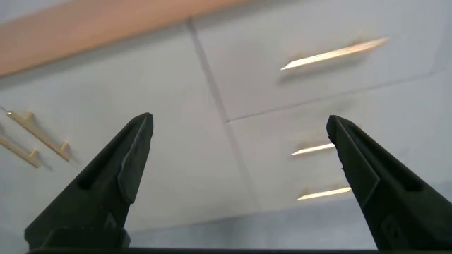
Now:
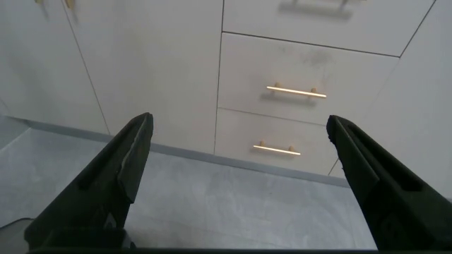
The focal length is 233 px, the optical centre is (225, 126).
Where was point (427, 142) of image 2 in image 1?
out of view
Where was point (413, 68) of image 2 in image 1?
out of view
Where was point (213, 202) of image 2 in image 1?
out of view
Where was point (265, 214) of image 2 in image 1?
out of view
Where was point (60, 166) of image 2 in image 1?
out of view
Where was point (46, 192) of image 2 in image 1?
out of view
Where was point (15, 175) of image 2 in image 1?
out of view
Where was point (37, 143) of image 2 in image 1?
out of view
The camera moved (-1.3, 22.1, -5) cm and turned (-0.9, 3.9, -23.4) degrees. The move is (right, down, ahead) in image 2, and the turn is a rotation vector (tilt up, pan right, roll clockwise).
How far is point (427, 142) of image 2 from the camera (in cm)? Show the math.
Same point in image 1: out of view, so can't triangulate
Depth by eye: about 65.2 cm
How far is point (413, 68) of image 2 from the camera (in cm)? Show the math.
Same point in image 1: out of view, so can't triangulate
Depth by eye: about 52.0 cm
